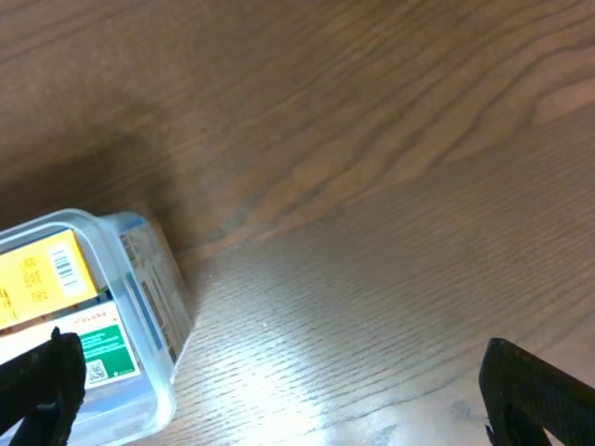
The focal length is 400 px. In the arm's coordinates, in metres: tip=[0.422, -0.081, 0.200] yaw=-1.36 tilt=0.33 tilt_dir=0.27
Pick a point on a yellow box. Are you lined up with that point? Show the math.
Yellow box: pixel (30, 280)
Where the gripper would land: (288, 240)
Offset right in the picture ~ -0.141 m
Offset up in the picture ~ -0.012 m
Picture right, in the arm's axes = (cos(yaw), sin(yaw)) = (cos(-1.36), sin(-1.36)) = (0.209, -0.978)
Picture up, in the arm's axes = (-sin(yaw), cos(yaw)) = (0.978, 0.209)
Move = offset right * picture right + offset up * picture up = -0.141 * (0.209, -0.978) + (-0.012) * (0.978, 0.209) = (-0.041, 0.135) m
New position = tip + move = (0.422, -0.081) + (-0.041, 0.135) = (0.381, 0.054) m
Distance to move = sqrt((-0.041)**2 + 0.135**2) = 0.141 m
Lined up (within 0.02 m)? 0.141 >= 0.02, so no
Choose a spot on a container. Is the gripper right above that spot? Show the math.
Container: pixel (127, 410)
Where the gripper would land: (288, 240)
Offset right in the picture ~ -0.101 m
Offset up in the picture ~ -0.102 m
Picture right, in the arm's axes = (cos(yaw), sin(yaw)) = (cos(-1.36), sin(-1.36)) = (0.209, -0.978)
Picture up, in the arm's axes = (-sin(yaw), cos(yaw)) = (0.978, 0.209)
Move = offset right * picture right + offset up * picture up = -0.101 * (0.209, -0.978) + (-0.102) * (0.978, 0.209) = (-0.121, 0.077) m
New position = tip + move = (0.422, -0.081) + (-0.121, 0.077) = (0.301, -0.004) m
Distance to move = sqrt((-0.121)**2 + 0.077**2) = 0.143 m
Lined up (within 0.02 m)? 0.143 >= 0.02, so no
